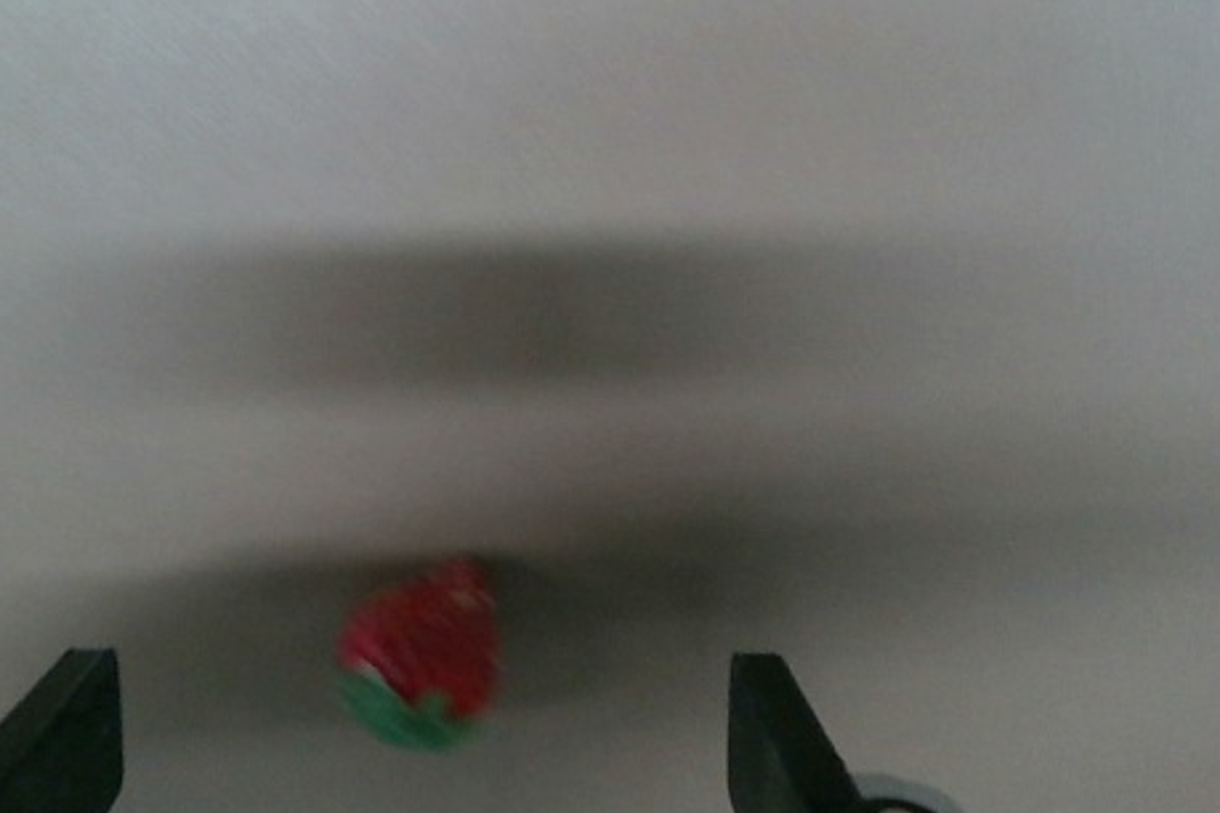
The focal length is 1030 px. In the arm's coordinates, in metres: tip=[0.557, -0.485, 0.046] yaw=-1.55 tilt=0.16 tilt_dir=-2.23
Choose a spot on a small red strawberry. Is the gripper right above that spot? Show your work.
Small red strawberry: at (421, 646)
Spot straight below the gripper: (411, 536)
Gap right in the image ≈ 0.001 m
Gap up in the image ≈ -0.012 m
Image right, in the arm's axes = (cos(yaw), sin(yaw)) = (cos(-1.55), sin(-1.55)) = (0.021, -1.000)
Image up, in the arm's axes = (-sin(yaw), cos(yaw)) = (1.000, 0.021)
Move = gap right * image right + gap up * image up = 0.001 * (0.021, -1.000) + (-0.012) * (1.000, 0.021) = (-0.012, -0.001) m
Goal = tip + move = (0.557, -0.485) + (-0.012, -0.001) = (0.545, -0.486) m
Distance to move = sqrt((-0.012)^2 + (-0.001)^2) = 0.012 m
Lined up (within 0.02 m)? 0.012 < 0.02, so yes
